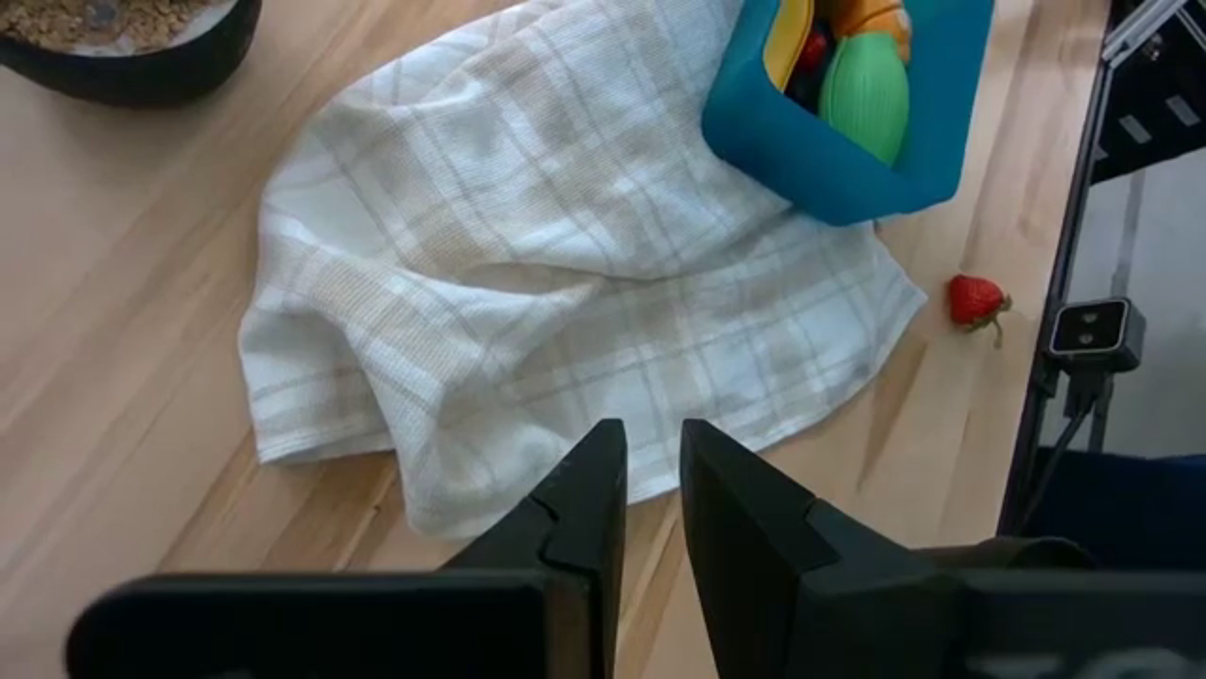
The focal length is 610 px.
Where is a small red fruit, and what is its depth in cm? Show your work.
Location: (977, 298)
Edge pixels: (966, 328), (991, 281)
Apparent span = √((991 − 966)² + (328 − 281)²) = 53 px
Actual span ≈ 3.4 cm
Depth = focal length × actual span ÷ apparent span = 610 × 3.4 ÷ 53 = 39.1 cm
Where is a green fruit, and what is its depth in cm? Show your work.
Location: (863, 91)
Edge pixels: (825, 78), (907, 105)
Apparent span = √((907 − 825)² + (105 − 78)²) = 86 px
Actual span ≈ 4.7 cm
Depth = focal length × actual span ÷ apparent span = 610 × 4.7 ÷ 86 = 33.3 cm
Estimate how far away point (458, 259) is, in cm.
25.0
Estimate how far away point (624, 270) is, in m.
0.288
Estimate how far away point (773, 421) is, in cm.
33.9
